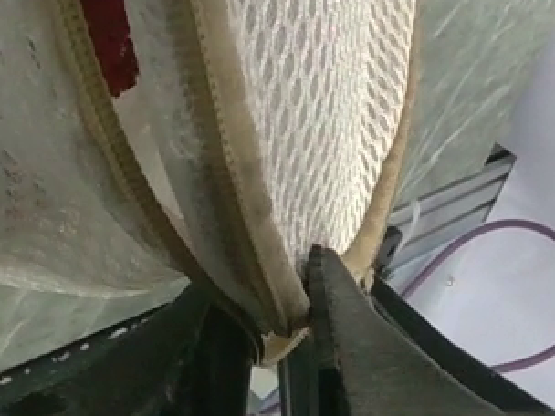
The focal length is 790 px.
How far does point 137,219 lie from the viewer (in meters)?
0.113

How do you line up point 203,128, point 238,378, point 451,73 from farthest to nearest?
1. point 451,73
2. point 238,378
3. point 203,128

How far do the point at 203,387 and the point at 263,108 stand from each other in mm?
38

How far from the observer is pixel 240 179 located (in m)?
0.107

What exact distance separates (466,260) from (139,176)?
0.680 meters

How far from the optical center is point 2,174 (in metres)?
0.124

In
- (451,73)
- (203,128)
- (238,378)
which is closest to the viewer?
(203,128)

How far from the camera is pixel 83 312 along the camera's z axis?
0.359 meters

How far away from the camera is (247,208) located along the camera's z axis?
110mm

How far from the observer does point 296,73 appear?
0.376ft

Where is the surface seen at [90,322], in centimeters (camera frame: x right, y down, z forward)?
(-8.5, 5.2, 36.6)

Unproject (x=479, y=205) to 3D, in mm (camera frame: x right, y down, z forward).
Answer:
(181, -3, 700)

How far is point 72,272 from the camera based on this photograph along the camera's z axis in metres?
0.137

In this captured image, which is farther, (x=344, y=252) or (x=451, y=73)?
(x=451, y=73)

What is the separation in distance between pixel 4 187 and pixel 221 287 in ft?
0.129

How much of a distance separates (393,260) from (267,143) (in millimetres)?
518

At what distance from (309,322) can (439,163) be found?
48.1 centimetres

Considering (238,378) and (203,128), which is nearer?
(203,128)

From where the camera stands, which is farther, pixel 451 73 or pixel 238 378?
pixel 451 73

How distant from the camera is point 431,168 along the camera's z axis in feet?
1.879

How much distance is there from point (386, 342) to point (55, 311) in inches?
10.64

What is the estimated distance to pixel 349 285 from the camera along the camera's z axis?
0.118 m

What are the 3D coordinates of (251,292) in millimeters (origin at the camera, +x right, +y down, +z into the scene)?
(-4, 12, 118)
